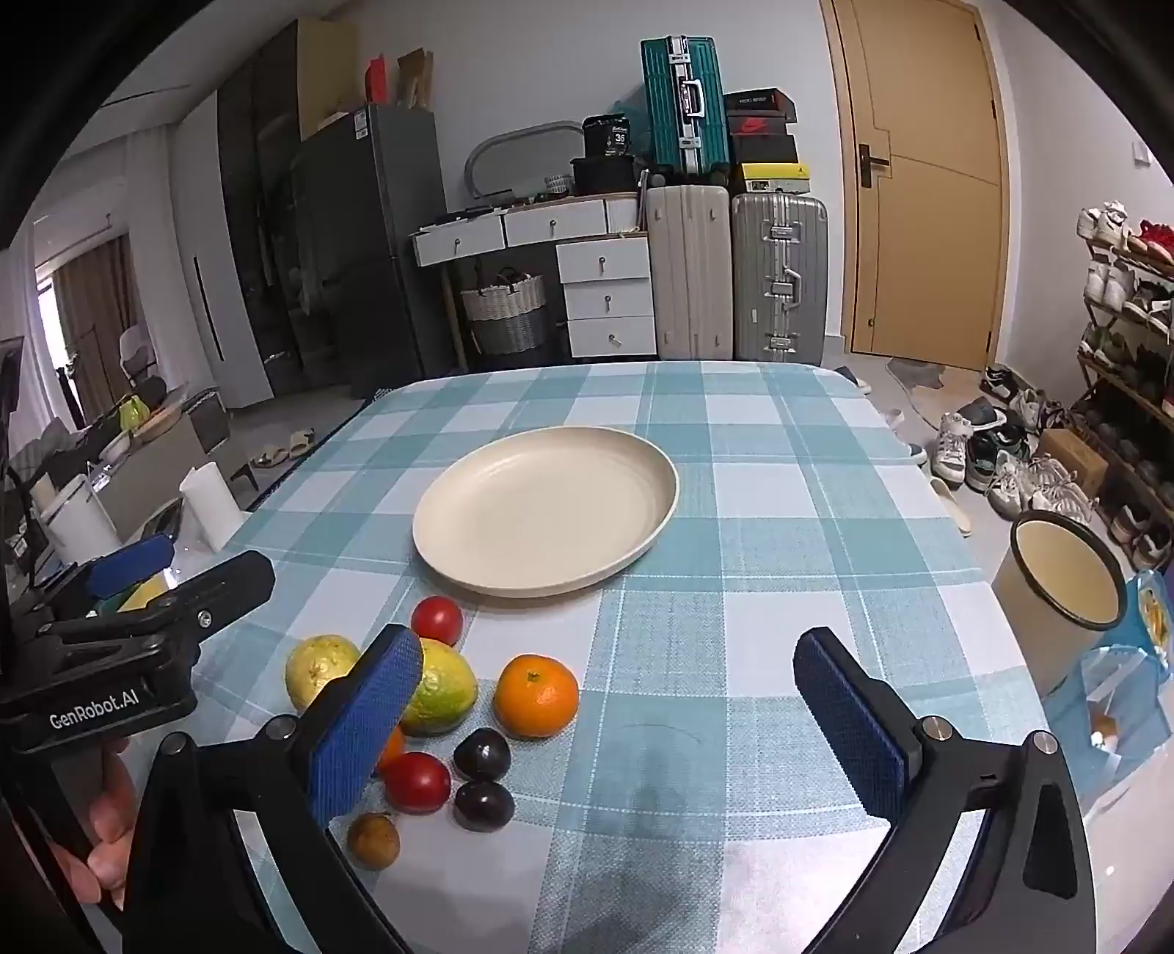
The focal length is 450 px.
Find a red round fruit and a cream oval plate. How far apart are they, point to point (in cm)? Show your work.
Red round fruit: at (417, 783), depth ≈ 16.7 cm
Cream oval plate: at (548, 511), depth ≈ 35.7 cm
Gap across the image ≈ 13.1 cm
Depth gap = 35.7 - 16.7 = 19.0 cm
Distance = √(gap across the image² + depth gap²) = √(13.1² + 19.0²) = 23.1 cm
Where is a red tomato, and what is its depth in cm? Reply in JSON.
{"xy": [434, 617], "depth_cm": 25.0}
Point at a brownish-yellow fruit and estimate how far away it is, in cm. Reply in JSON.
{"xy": [373, 839], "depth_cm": 14.2}
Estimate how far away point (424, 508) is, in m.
0.343
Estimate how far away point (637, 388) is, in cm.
54.8
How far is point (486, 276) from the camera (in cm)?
179.9
